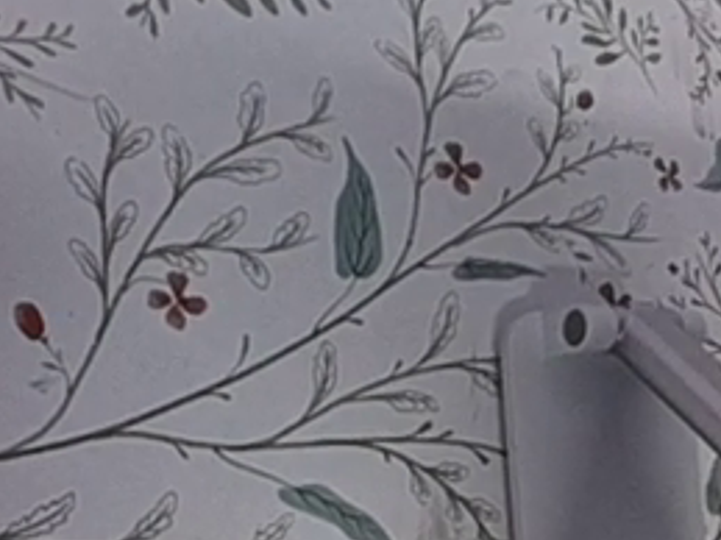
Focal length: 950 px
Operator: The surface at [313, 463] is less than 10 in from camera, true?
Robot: yes
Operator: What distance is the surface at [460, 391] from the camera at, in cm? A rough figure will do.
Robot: around 23 cm
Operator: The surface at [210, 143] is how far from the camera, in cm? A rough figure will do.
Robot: around 22 cm
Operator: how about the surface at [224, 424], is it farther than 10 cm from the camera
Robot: yes
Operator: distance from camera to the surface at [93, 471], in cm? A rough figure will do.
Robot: around 19 cm
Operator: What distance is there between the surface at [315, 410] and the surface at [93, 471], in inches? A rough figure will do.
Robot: around 2 in
